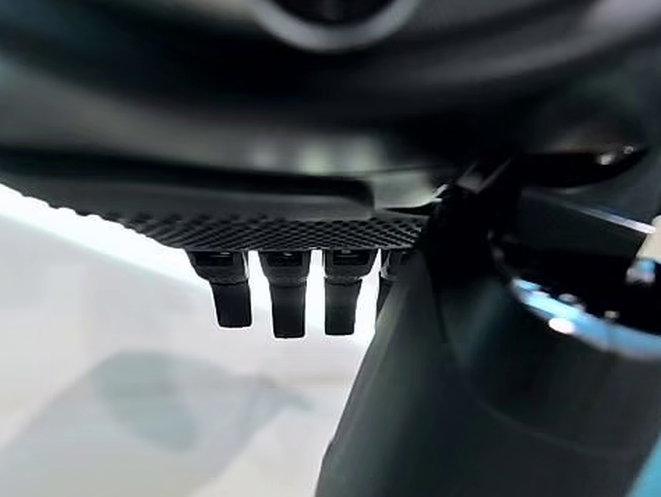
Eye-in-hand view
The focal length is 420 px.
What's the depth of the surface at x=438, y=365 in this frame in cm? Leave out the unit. 6.9
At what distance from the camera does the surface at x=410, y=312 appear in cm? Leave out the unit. 7.8
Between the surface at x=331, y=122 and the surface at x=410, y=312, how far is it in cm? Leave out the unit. 3.7
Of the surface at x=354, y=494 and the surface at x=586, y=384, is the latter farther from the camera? No
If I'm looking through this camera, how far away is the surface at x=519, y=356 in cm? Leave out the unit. 6.0
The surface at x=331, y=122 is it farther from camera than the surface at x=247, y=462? No
